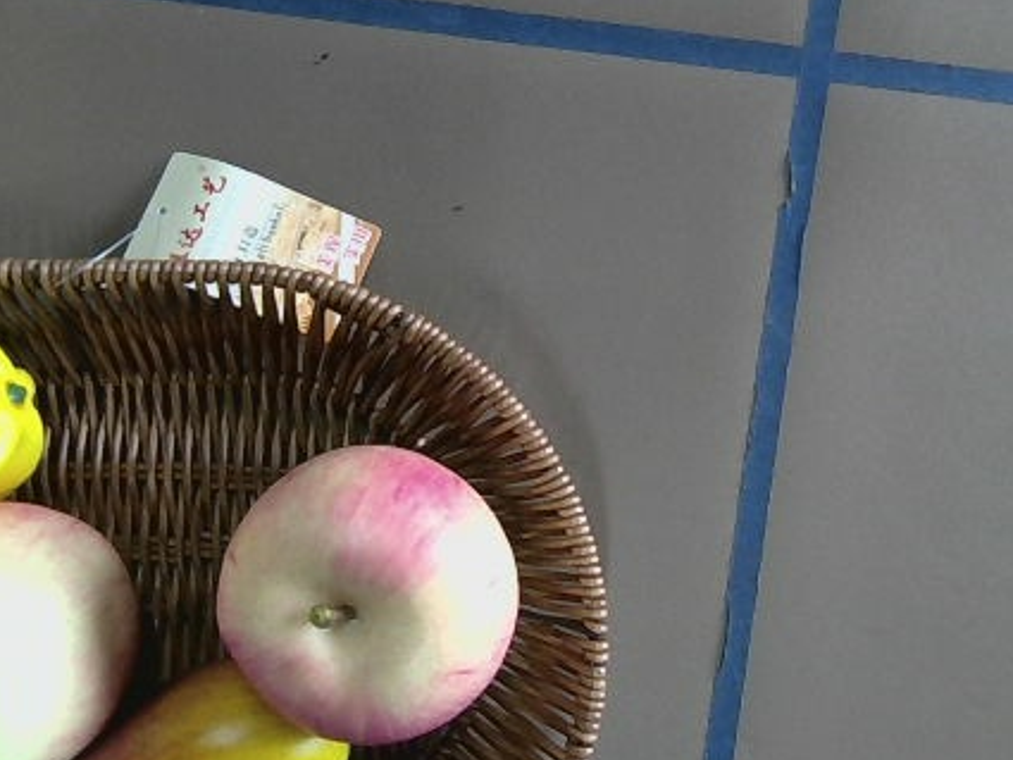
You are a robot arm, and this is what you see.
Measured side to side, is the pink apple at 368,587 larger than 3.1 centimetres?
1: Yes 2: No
1

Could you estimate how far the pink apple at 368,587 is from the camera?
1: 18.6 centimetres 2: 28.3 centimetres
2

